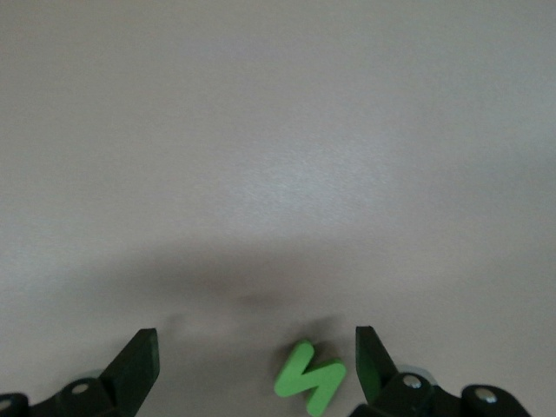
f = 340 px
- what is distance of the green letter at (310,379) to the camera
Options: 9.3 centimeters | 17.2 centimeters | 31.7 centimeters
- 17.2 centimeters
- how far is pixel (23,49) from the green letter at (310,379) in real life
Options: 22.7 centimeters | 34.3 centimeters
- 22.7 centimeters
- Not the pixel distance, the real one: how far is pixel (393,143) from pixel (360,161)?
- 2.1 centimeters.
- Tell me how far into the scene pixel (385,185) sits, measured from the camera.
Options: 18.0 centimeters | 5.3 centimeters | 9.8 centimeters
- 18.0 centimeters
- Does pixel (393,143) lie beyond 30 centimeters of the camera?
Options: Yes | No
- No
